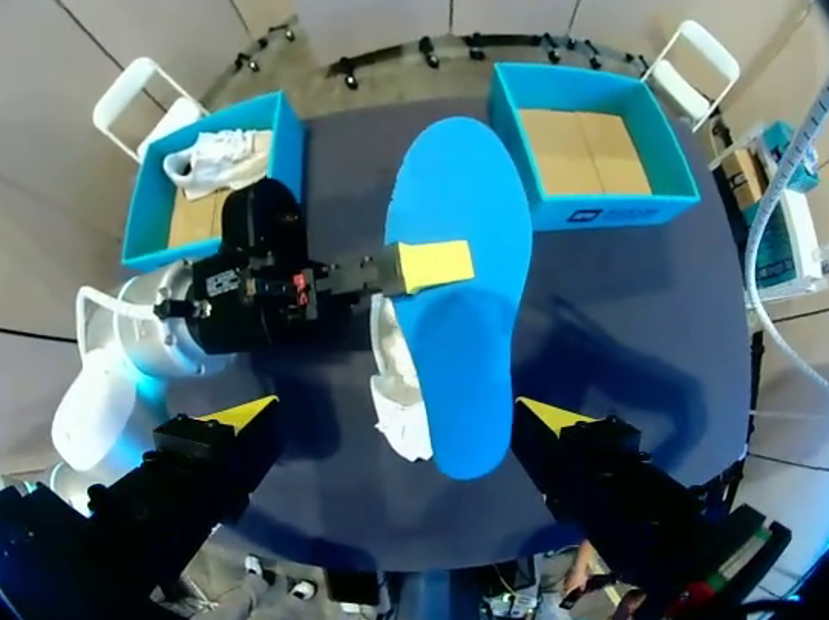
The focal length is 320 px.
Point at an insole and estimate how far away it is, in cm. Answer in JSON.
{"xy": [457, 189], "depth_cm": 18.6}
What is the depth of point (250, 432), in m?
0.082
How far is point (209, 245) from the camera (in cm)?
46.5
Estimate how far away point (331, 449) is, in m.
0.515
